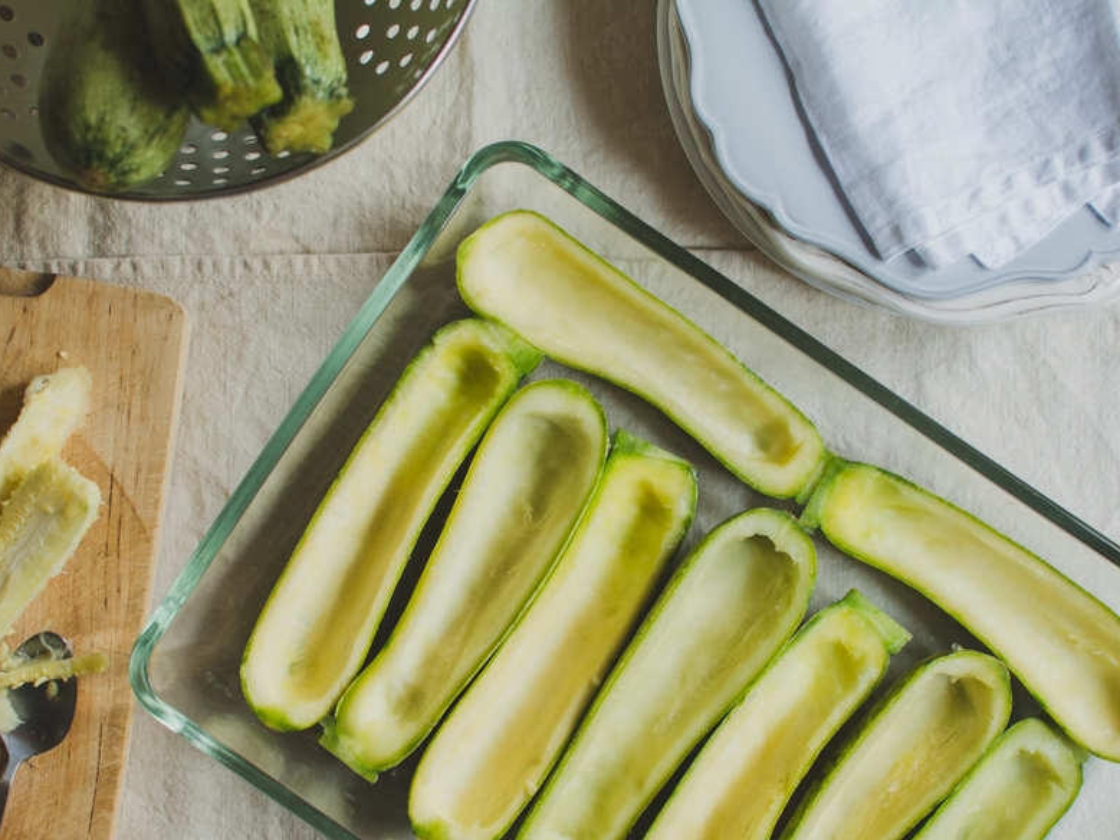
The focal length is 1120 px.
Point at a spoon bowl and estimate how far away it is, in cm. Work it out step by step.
Position in the image: (40, 704)
Endpoints: (29, 758), (55, 633)
Span in pixels = √((55 − 29)² + (758 − 633)²) = 128 px
Real span ≈ 4.6 cm
Distance from the camera = focal length × real span ÷ span in pixels = 1120 × 4.6 ÷ 128 = 40.2 cm
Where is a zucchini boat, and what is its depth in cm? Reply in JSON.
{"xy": [554, 652], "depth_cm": 40.8}
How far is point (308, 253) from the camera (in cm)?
43.2
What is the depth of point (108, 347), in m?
0.42
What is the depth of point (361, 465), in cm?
39.0
